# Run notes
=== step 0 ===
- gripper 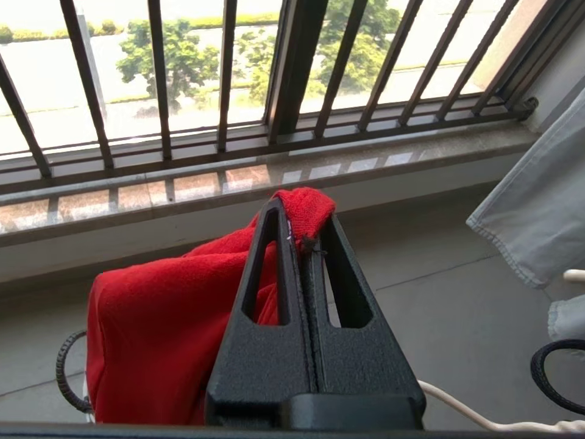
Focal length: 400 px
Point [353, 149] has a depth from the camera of 1135 millimetres.
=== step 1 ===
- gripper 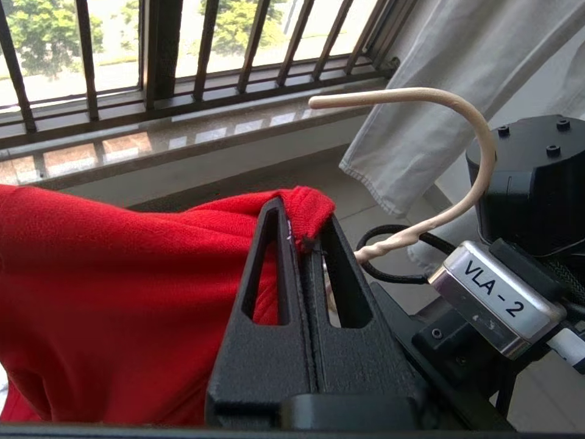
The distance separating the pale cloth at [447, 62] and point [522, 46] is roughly 111 millimetres.
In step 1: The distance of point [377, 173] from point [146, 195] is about 614 millimetres.
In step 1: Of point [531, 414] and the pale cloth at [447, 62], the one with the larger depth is point [531, 414].
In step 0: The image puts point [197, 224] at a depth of 1011 millimetres.
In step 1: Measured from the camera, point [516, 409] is 1267 millimetres away.
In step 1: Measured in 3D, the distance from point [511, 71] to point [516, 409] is 1093 millimetres.
